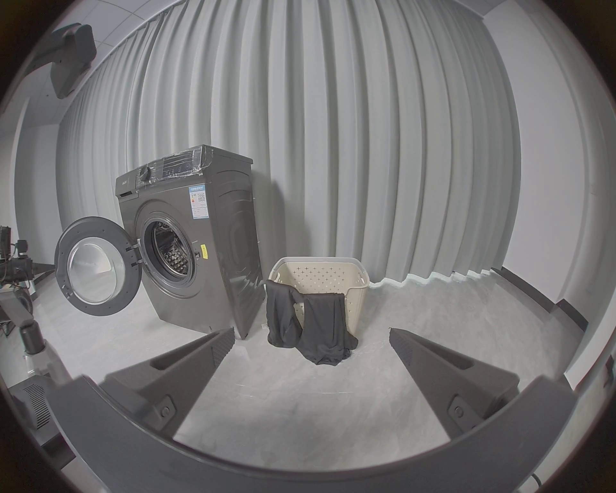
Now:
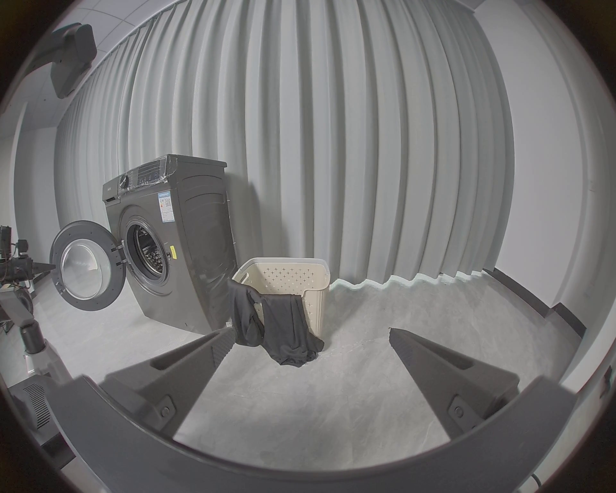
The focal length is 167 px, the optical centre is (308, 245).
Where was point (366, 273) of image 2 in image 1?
[385, 272]
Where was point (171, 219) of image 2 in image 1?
[205, 215]
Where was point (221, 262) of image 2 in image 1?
[245, 263]
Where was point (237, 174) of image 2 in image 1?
[261, 172]
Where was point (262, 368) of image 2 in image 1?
[298, 369]
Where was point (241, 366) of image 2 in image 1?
[275, 368]
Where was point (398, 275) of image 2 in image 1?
[415, 273]
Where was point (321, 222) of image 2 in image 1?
[344, 222]
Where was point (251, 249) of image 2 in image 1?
[273, 249]
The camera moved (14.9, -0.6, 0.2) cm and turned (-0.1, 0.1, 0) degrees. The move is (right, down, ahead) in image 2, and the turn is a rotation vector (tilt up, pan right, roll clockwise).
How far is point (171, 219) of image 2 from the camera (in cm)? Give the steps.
In image 1: (205, 215)
Lens distortion: too large to triangulate
Estimated depth ≈ 49.1 cm
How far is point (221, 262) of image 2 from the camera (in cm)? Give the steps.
In image 1: (245, 263)
Lens distortion: too large to triangulate
Estimated depth ≈ 79.8 cm
